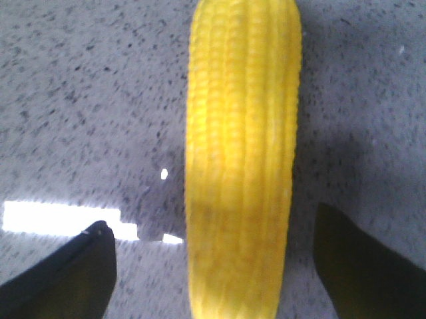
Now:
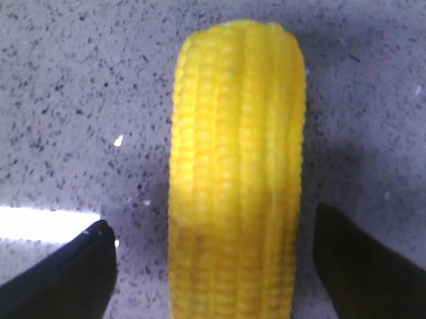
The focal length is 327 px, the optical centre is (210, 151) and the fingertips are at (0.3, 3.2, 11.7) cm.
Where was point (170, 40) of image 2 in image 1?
[185, 7]
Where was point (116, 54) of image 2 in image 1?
[139, 19]
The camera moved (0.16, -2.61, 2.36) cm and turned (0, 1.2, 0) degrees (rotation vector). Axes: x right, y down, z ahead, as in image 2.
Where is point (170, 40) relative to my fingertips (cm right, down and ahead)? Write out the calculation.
In image 1: (185, 7)
Lens distortion: small
Without the rotation = (185, 7) rotated by (0, -1.2, 0) degrees = (178, 7)
Shift in y = 7 − 40 = -33 px
Pixels from centre = 7 − 151 = -144 px
Depth = (focal length × move down − pixels from centre × move ahead) / shift = (327 × (-2.61) − (-144) × 2.36) / (-33) = (-853.47 − (-339.84)) / (-33) = -513.63 / (-33) = 15.6 cm
Right of the camera = (x − centre x) × depth / focal length = (170 − 210) × 15.6 / 327 = -1.9 cm
Down from the camera = (y − centre y) × depth / focal length = (40 − 151) × 15.6 / 327 = -5.3 cm
From the fingertips = (right, down, depth) − fingertips = (-1.9, -5.3, 15.6) − (0.3, 3.2, 11.7) = (-2.2, -8.5, 3.9) cm
If I closed now, would that point be between the fingertips? no
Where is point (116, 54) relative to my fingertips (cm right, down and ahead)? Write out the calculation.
In image 1: (139, 19)
Lens distortion: small
Without the rotation = (139, 19) rotated by (0, -1.2, 0) degrees = (132, 18)
Shift in y = 18 − 54 = -36 px
Pixels from centre = 18 − 151 = -133 px
Depth = (focal length × move down − pixels from centre × move ahead) / shift = (327 × (-2.61) − (-133) × 2.36) / (-36) = (-853.47 − (-313.88)) / (-36) = -539.59 / (-36) = 15.0 cm
Right of the camera = (x − centre x) × depth / focal length = (116 − 210) × 15.0 / 327 = -4.3 cm
Down from the camera = (y − centre y) × depth / focal length = (54 − 151) × 15.0 / 327 = -4.4 cm
From the fingertips = (right, down, depth) − fingertips = (-4.3, -4.4, 15.0) − (0.3, 3.2, 11.7) = (-4.6, -7.6, 3.3) cm
If I closed now, would that point be between the fingertips? no
